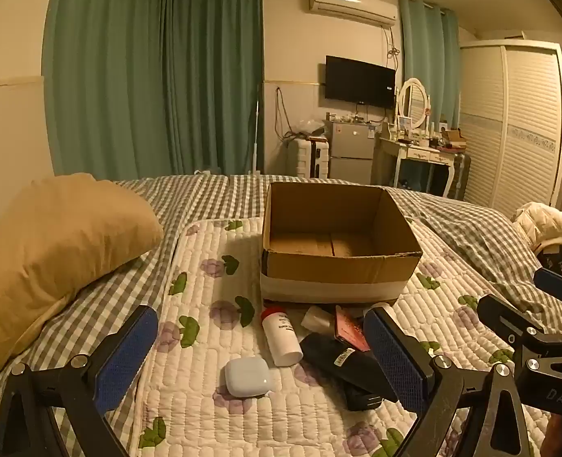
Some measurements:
**Question:** Give me the depth of the spot at x=378, y=229. Roughly is fine.
**Answer:** 453mm

**Question:** What is the distance between the camera and the spot at x=177, y=98? Roughly is fine.
**Answer:** 1993mm

**Question:** Compute the depth of the spot at x=173, y=182 in camera coordinates. Roughly is fine.
**Answer:** 672mm

**Question:** Please compare the spot at x=439, y=164 and the spot at x=72, y=124 and say which is nearer to the camera.
**Answer:** the spot at x=72, y=124

**Question:** How distant is the spot at x=72, y=124 from the spot at x=439, y=164? Roughly is fine.
**Answer:** 3002mm

**Question:** Tell me the distance from the viewpoint to the spot at x=192, y=272. Roughly is fine.
**Answer:** 371mm

